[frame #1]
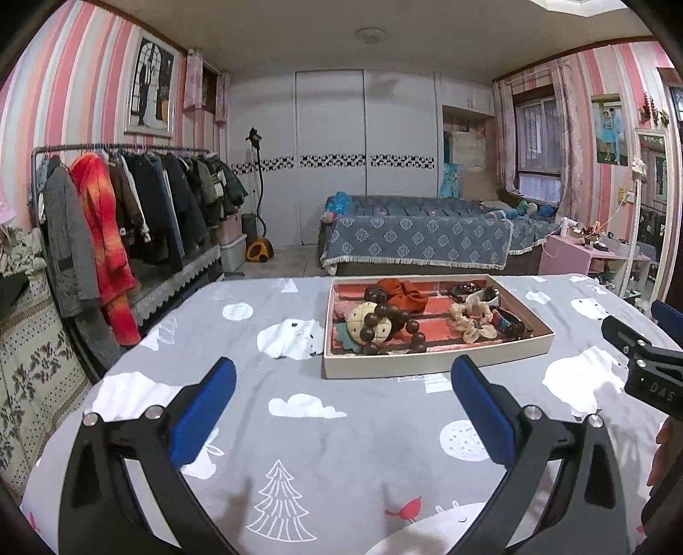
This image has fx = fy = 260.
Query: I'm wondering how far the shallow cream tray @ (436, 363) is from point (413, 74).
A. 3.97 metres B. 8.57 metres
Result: A
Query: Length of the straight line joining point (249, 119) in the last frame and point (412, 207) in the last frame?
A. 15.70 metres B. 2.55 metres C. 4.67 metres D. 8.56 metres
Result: B
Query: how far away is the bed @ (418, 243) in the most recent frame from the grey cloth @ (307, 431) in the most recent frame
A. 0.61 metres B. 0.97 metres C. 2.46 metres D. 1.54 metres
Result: D
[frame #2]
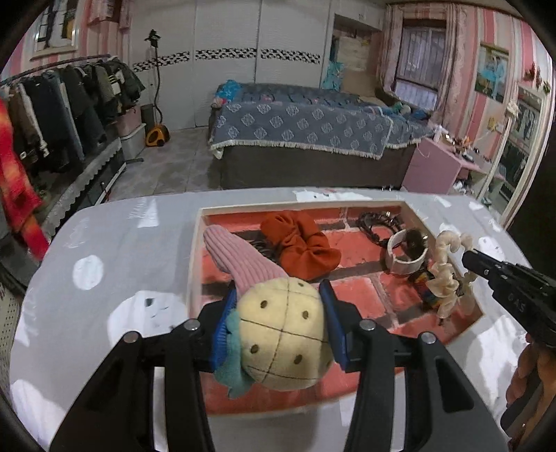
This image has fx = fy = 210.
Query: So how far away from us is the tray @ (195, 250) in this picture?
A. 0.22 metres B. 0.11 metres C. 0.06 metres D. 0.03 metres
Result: A
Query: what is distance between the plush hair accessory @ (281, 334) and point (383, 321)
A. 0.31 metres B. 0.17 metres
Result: B
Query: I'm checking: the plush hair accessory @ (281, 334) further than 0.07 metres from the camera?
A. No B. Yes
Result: B
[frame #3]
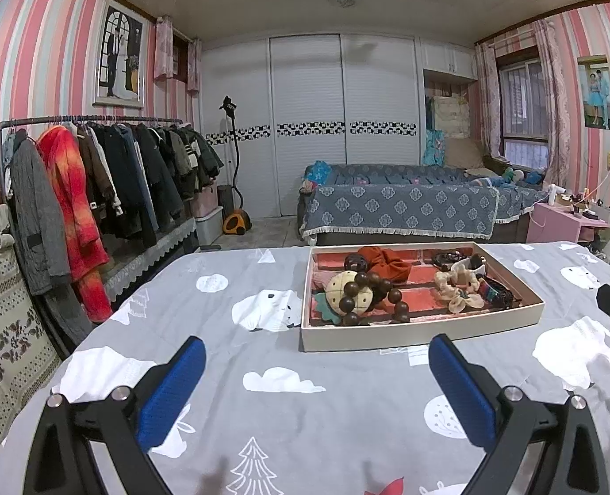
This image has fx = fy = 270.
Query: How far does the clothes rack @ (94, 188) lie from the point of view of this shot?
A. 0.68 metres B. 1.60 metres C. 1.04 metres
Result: C
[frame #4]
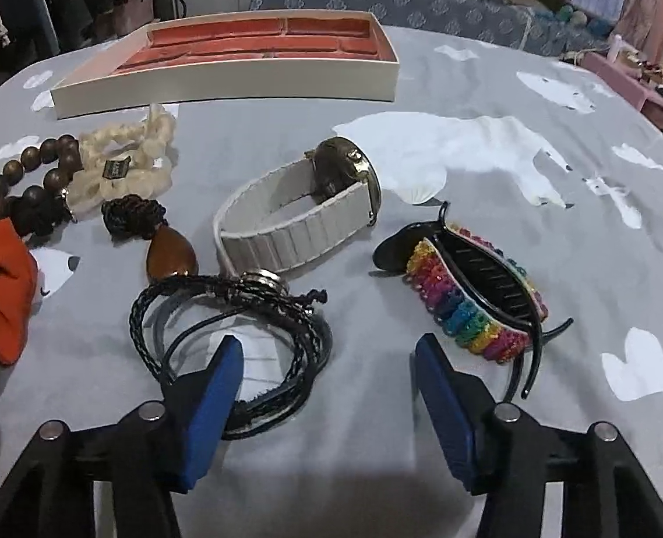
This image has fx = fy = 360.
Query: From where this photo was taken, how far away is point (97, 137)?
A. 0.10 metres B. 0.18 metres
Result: B
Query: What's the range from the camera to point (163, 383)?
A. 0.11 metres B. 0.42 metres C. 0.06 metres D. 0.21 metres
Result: A
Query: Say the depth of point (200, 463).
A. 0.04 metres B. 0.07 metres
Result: B
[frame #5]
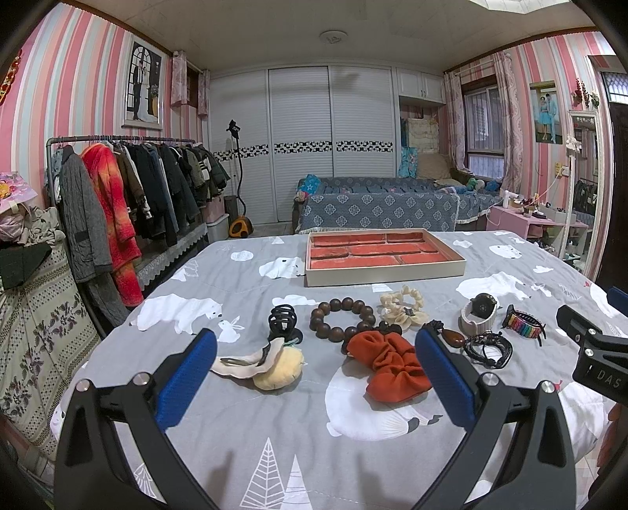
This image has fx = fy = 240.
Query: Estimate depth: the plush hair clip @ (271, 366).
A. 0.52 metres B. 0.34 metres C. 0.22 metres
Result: C
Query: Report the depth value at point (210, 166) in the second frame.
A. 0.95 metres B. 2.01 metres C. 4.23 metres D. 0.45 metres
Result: B
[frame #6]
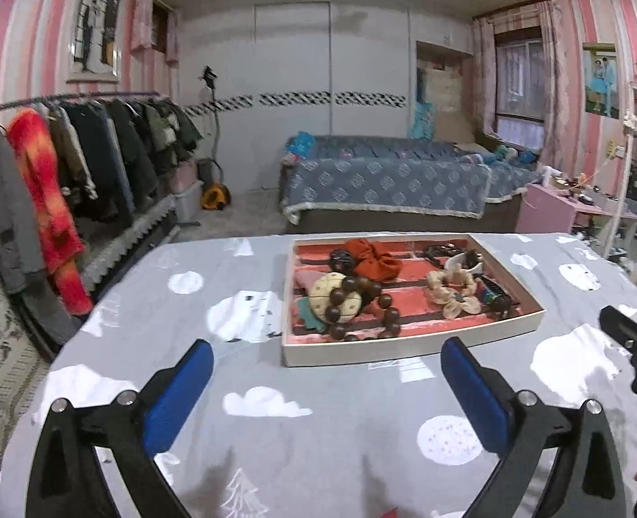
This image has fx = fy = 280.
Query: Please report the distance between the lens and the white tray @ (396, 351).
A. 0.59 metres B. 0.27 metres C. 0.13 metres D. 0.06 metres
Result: B
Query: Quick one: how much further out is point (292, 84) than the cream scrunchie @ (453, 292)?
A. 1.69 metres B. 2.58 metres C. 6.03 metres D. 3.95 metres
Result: B
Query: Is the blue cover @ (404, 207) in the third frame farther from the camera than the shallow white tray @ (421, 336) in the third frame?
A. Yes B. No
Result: A
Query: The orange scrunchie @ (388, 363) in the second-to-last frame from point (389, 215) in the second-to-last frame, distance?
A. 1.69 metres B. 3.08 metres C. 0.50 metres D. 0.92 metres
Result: A
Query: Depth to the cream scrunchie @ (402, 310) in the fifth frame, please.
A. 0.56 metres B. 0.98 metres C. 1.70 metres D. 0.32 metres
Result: D
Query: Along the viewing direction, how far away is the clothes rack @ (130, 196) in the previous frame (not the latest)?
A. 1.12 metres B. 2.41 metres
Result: A
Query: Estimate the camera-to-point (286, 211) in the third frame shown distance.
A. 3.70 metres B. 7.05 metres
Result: A
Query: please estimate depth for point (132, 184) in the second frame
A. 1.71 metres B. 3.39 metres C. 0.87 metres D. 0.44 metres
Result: A
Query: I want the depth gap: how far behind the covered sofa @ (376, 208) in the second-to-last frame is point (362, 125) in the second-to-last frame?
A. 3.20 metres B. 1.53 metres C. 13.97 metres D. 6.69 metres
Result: B
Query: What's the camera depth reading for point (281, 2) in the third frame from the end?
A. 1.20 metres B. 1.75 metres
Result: A
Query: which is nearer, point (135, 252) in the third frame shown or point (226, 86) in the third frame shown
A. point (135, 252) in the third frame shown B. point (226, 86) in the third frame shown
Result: A
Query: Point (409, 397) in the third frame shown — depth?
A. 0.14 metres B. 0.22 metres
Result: B
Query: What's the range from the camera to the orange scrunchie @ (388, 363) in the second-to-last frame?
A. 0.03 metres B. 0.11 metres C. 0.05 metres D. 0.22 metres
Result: D
